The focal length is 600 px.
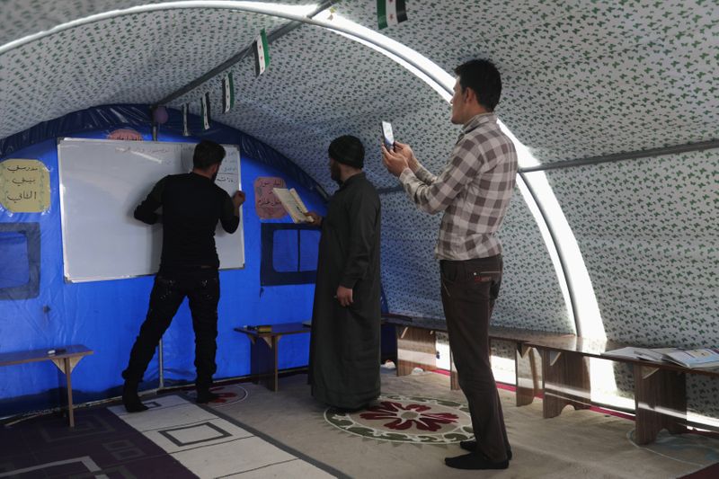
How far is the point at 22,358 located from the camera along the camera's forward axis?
3.60 m

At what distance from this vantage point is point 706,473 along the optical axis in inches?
110

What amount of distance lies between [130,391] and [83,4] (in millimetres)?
2551

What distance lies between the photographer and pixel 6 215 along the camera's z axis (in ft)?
12.8

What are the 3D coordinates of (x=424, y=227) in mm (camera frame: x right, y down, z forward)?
(507, -91, 4703)

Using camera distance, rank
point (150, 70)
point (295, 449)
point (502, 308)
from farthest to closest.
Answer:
point (502, 308) > point (150, 70) > point (295, 449)

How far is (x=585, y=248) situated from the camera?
12.2ft

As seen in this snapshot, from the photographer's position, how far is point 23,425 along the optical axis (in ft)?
12.2

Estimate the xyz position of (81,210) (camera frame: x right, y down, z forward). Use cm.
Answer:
(-191, -20, 416)

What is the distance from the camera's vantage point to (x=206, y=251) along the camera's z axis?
4047mm

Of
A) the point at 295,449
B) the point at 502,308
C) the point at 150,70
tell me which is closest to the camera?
the point at 295,449

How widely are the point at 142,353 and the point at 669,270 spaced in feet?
10.5

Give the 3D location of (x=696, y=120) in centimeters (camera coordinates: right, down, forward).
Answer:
(152, -54, 273)

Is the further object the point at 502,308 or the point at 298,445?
the point at 502,308

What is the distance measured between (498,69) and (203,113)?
2196 mm

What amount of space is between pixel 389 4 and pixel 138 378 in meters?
2.80

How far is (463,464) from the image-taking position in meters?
2.79

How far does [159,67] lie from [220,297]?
1.89 metres

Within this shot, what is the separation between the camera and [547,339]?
3.91 meters

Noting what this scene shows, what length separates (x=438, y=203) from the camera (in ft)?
8.68

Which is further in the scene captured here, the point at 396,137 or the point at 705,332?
the point at 396,137

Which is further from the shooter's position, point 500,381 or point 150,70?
point 500,381

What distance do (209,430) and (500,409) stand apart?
1.70 meters
